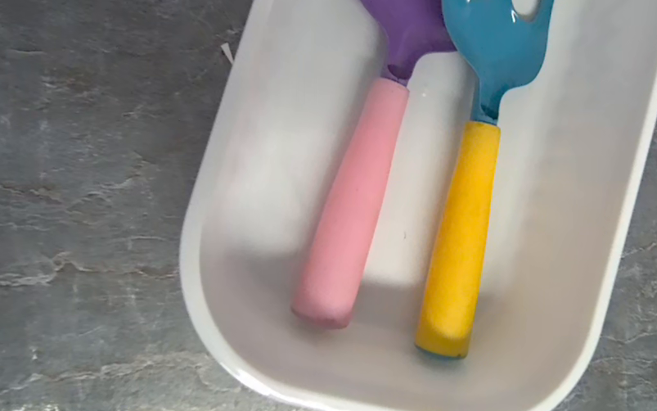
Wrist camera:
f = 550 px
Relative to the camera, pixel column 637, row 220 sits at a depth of 288 mm.
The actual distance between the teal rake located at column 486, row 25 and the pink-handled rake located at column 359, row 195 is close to 93 mm.
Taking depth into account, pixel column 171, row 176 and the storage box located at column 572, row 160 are 178 mm apart.
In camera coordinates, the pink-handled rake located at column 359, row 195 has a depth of 237 mm.
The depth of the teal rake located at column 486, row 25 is 239 mm.
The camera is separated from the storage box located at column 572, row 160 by 244 mm.
